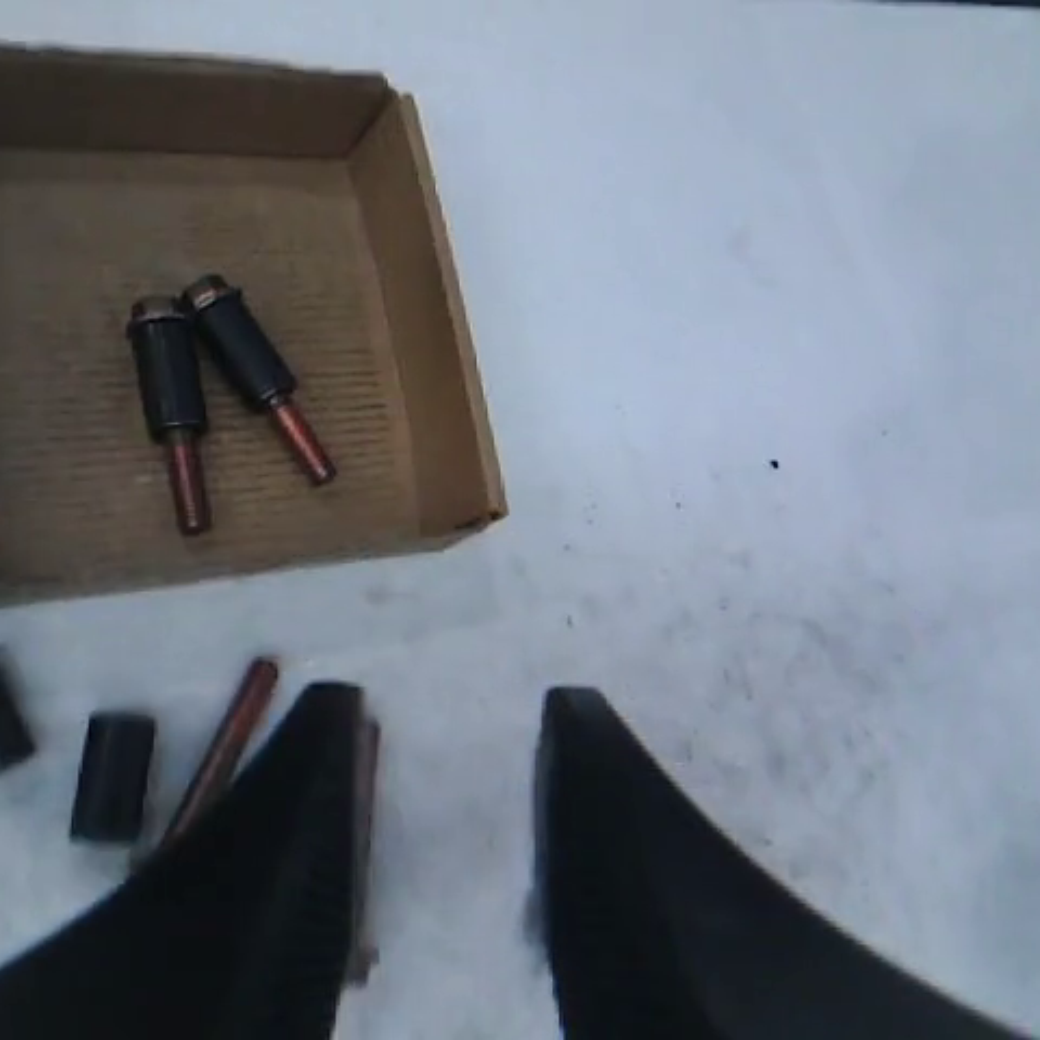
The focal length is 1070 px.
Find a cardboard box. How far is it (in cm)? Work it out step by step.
Position in the image: (74, 185)
Edges: (160, 58), (230, 573)
Size in pixels = √((230 − 160)² + (573 − 58)²) = 520 px
True size ≈ 15.6 cm
Depth = focal length × true size ÷ size in pixels = 1070 × 15.6 ÷ 520 = 32.1 cm
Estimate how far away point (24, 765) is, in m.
0.29
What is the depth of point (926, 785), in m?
0.40
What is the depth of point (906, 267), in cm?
48.1
